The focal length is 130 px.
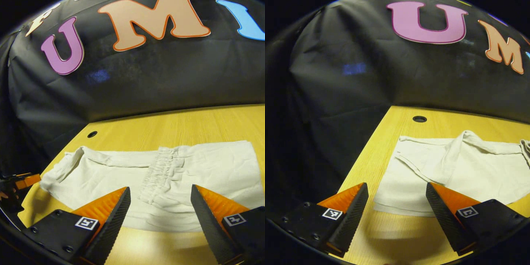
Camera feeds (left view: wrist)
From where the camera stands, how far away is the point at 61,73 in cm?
49.5

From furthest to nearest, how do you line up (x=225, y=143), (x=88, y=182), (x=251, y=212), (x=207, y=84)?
(x=207, y=84) → (x=88, y=182) → (x=225, y=143) → (x=251, y=212)

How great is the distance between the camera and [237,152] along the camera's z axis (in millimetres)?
209

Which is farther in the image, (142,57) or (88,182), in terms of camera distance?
(142,57)

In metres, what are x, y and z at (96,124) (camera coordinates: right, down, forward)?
(-0.209, -0.052, 0.715)

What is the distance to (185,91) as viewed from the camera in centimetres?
45.5

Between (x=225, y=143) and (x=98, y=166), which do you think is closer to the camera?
(x=225, y=143)

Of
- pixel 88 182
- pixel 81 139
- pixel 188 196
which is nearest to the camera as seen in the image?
pixel 188 196

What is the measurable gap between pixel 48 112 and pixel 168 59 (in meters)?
0.657

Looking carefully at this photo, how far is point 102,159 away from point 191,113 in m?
0.395

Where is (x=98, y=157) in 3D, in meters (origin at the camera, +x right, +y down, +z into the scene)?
(-0.111, 0.088, 0.393)

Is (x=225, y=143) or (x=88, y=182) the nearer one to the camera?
(x=225, y=143)

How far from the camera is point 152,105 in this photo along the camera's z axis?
1.771ft

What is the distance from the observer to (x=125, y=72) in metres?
0.458

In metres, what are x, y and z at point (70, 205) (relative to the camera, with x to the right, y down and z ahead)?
(-0.181, 0.215, 0.265)

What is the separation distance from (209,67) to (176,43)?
6.36 inches

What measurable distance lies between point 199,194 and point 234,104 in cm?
52.0

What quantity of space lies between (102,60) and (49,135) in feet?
1.838

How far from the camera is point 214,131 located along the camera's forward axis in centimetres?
34.3

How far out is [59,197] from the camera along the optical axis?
297 millimetres

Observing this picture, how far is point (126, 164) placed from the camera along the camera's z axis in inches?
12.81

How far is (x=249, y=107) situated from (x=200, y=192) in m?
0.528

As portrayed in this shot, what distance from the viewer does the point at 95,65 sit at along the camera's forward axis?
45.5 centimetres
